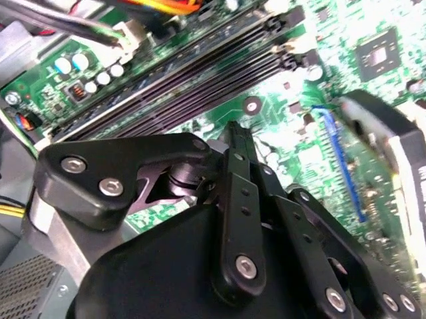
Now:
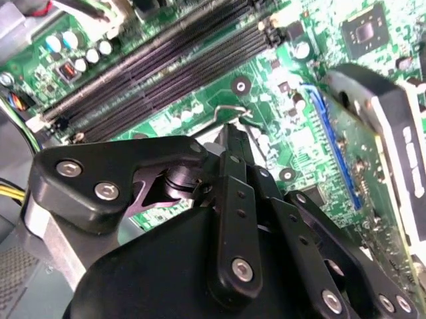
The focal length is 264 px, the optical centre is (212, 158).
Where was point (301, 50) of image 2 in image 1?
[313, 73]
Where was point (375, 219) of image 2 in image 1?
[383, 239]
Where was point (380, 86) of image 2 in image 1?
[398, 124]
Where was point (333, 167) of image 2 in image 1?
[339, 183]
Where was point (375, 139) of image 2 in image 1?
[392, 175]
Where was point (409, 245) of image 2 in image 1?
[417, 268]
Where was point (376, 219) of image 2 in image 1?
[384, 239]
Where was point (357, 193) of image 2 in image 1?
[363, 210]
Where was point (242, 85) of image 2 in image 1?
[253, 105]
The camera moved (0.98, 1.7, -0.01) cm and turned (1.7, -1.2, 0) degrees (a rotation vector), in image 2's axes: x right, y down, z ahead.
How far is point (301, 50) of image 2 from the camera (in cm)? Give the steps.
Match in image 1: (313, 73)
Lens distortion: small
Corrected for the turn = (313, 73) rotated by (-1.7, 1.2, 0) degrees = (318, 81)
Shift in y = 81 - 50 = 31 px
Pixels from centre = 81 - 158 = -77 px
Depth = (focal length × move down - pixels from centre × move ahead) / shift = (264 × 1.7 - (-77) × (-0.01)) / 31 = (448.8 - 0.77) / 31 = 448.03 / 31 = 14.5 cm
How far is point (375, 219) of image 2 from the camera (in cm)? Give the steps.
Match in image 1: (383, 239)
Lens distortion: small
Corrected for the turn = (383, 239) rotated by (-1.7, 1.2, 0) degrees = (393, 249)
Shift in y = 249 - 219 = 30 px
Pixels from centre = 249 - 158 = 91 px
Depth = (focal length × move down - pixels from centre × move ahead) / shift = (264 × 1.7 - 91 × (-0.01)) / 30 = (448.8 - (-0.91)) / 30 = 449.71 / 30 = 15.0 cm
